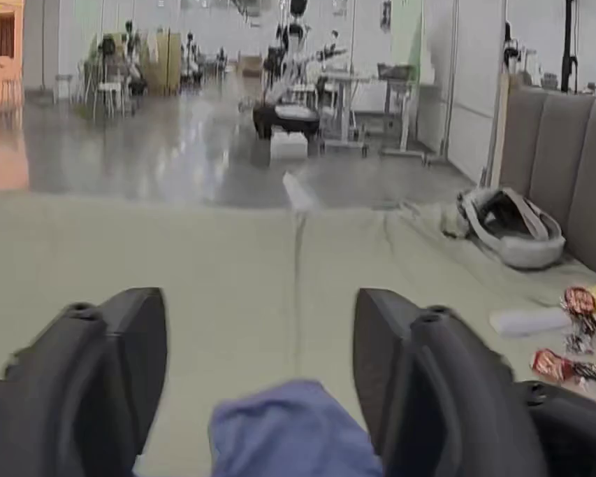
Which is nearer to us in this shot, pixel x=338, y=336 or pixel x=235, y=284?
(A) pixel x=338, y=336
(B) pixel x=235, y=284
(A)
need distance pixel x=221, y=91 to pixel x=543, y=240
(A) 9.941 m
(B) 6.359 m
(B)
Kindly provide the distance between pixel x=0, y=64 and pixel x=235, y=284.
(A) 17.709 m
(B) 11.583 m
(C) 7.576 m
(C)
what is distance of pixel x=0, y=64 to the camera
(A) 2.950 m
(B) 1.640 m
(C) 9.544 m
(D) 5.306 m
(D)
Camera-wise, pixel x=484, y=291 or pixel x=221, y=91, which is closer?
(A) pixel x=484, y=291
(B) pixel x=221, y=91
(A)
